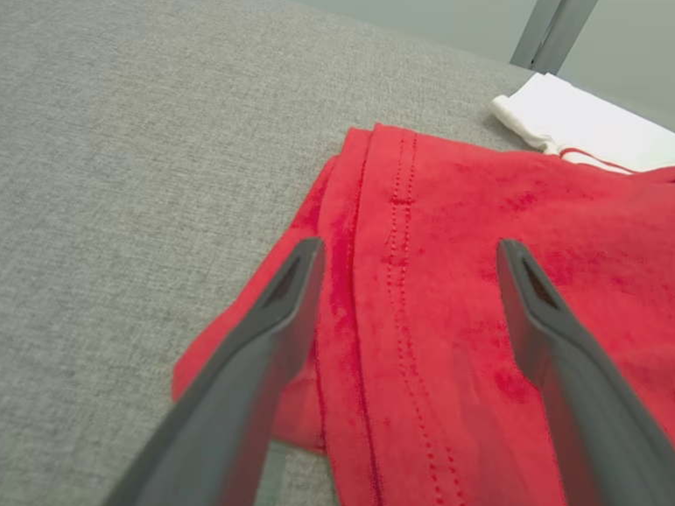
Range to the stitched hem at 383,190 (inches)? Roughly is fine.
6
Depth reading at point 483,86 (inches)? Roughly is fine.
10
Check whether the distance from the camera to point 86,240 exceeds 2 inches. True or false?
true
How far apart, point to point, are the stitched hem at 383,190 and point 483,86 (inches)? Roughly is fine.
6
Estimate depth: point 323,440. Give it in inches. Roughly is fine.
4
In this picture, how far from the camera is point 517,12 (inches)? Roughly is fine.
20
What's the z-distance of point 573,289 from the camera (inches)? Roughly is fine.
5
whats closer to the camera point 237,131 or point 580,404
point 580,404
